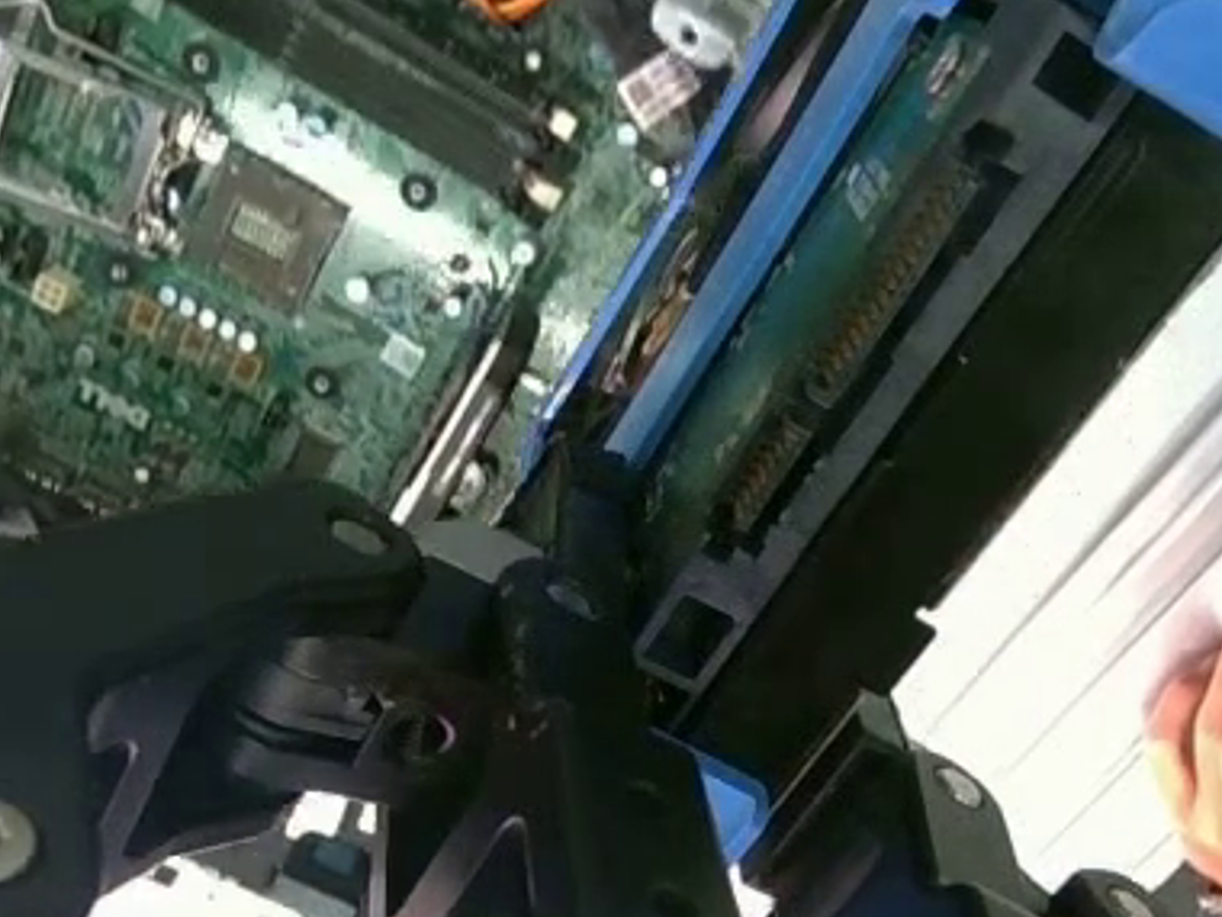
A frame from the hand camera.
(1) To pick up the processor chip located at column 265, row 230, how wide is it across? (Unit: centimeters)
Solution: 4.1 cm
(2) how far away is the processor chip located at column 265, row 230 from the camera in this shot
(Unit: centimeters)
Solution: 41.3 cm
